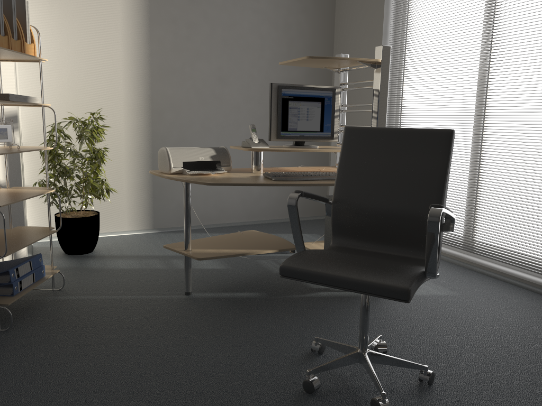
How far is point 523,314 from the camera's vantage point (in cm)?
269

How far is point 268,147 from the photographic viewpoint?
3.09m

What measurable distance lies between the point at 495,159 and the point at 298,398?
7.94ft

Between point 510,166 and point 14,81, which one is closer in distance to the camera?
point 14,81

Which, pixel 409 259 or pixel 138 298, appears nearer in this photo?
pixel 409 259

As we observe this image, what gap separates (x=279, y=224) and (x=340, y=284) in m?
3.29

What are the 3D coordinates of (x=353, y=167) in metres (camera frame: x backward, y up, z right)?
(-2.12, 0.16, 0.37)

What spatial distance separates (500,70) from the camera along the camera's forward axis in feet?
11.3

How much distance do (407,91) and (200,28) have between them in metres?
2.00

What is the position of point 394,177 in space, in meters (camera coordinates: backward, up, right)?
(-2.03, 0.11, 0.53)

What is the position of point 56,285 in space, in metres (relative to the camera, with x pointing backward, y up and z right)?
(-2.98, -0.53, -1.36)

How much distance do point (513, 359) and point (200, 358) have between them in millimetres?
1439

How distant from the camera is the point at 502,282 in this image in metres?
3.25

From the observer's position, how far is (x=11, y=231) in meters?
2.78

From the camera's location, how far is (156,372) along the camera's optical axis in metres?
1.99

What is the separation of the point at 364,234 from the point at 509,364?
886 mm

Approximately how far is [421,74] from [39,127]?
10.8 feet

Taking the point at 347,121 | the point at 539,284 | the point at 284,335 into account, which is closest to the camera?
the point at 284,335

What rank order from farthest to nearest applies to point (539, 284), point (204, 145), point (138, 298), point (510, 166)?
point (204, 145)
point (510, 166)
point (539, 284)
point (138, 298)

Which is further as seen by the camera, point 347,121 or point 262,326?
point 347,121

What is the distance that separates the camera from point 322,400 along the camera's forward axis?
1.82 m

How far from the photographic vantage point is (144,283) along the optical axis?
10.0 feet

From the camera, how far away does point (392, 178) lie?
6.66ft
